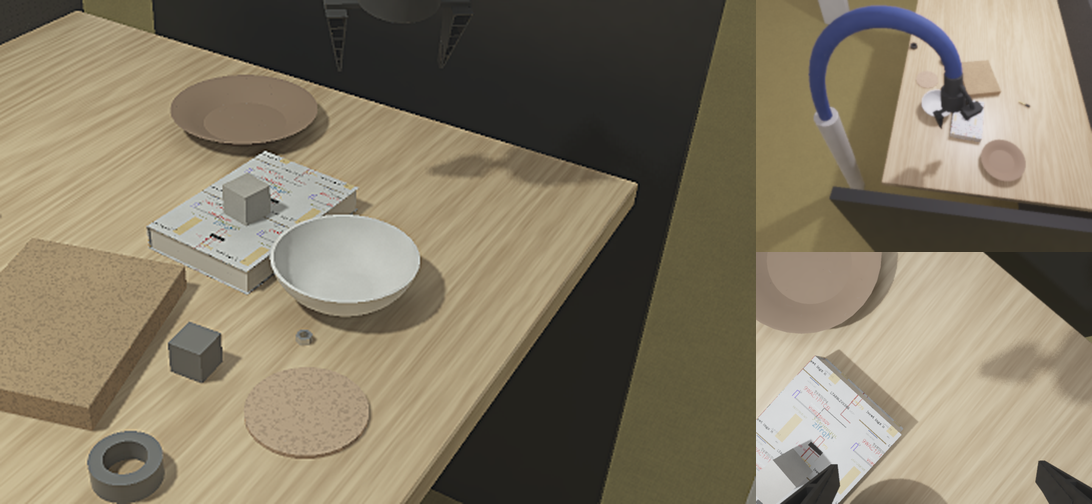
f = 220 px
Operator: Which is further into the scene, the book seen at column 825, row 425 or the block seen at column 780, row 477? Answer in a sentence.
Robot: The farther one is the book.
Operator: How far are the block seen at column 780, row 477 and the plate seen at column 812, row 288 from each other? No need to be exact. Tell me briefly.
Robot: Just about 19 centimeters.
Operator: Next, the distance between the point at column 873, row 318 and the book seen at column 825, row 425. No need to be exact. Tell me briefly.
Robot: Straight line: 13 centimeters.
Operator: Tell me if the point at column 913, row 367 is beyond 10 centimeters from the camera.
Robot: yes
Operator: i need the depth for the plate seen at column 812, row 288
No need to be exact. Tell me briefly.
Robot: 25 centimeters from the camera.
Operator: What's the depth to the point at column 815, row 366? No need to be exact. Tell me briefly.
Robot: Estimated at 23 centimeters.
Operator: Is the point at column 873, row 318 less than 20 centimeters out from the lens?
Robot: no
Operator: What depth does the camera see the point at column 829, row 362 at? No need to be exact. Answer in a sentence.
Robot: It's about 25 centimeters away.
